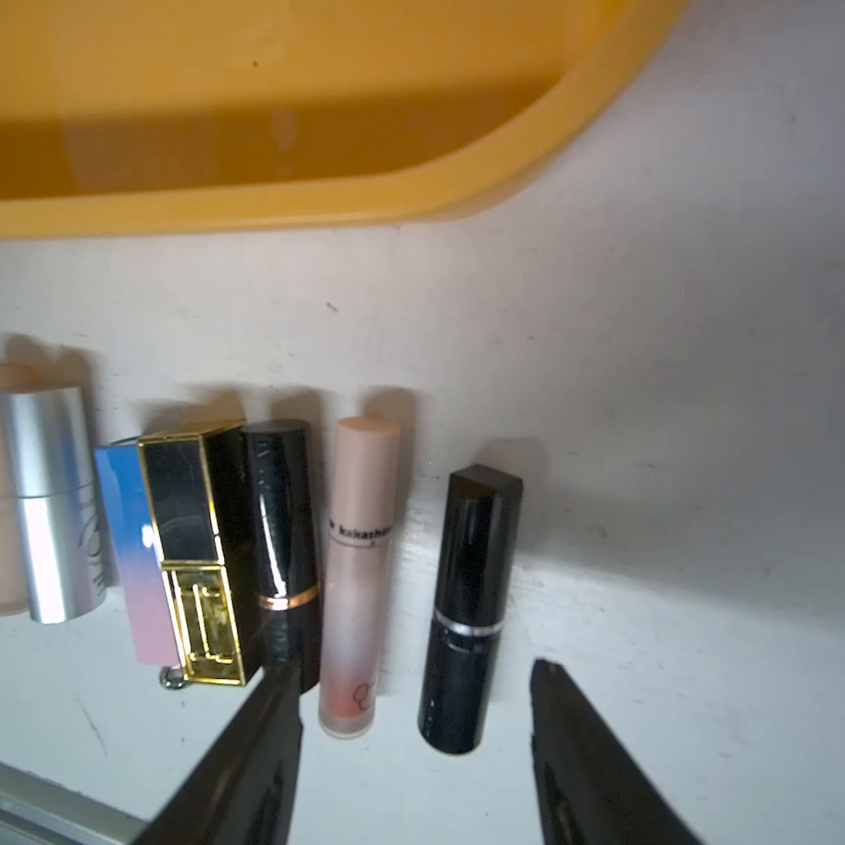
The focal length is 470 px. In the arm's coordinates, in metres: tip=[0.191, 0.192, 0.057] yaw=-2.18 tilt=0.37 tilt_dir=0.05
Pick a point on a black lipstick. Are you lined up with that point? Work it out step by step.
Black lipstick: pixel (470, 608)
Going straight down, the gripper lands at: (440, 595)
Gap right in the picture ≈ 0.009 m
Gap up in the picture ≈ -0.002 m
Picture right, in the arm's axes = (cos(yaw), sin(yaw)) = (cos(-2.18), sin(-2.18)) = (-0.572, -0.820)
Picture up, in the arm's axes = (-sin(yaw), cos(yaw)) = (0.820, -0.572)
Move = gap right × picture right + gap up × picture up = 0.009 × (-0.572, -0.820) + (-0.002) × (0.820, -0.572) = (-0.007, -0.006) m
New position = tip + move = (0.191, 0.192) + (-0.007, -0.006) = (0.184, 0.186) m
Distance to move = √((-0.007)² + (-0.006)²) = 0.009 m
Lined up (within 0.02 m)? 0.009 < 0.02, so yes
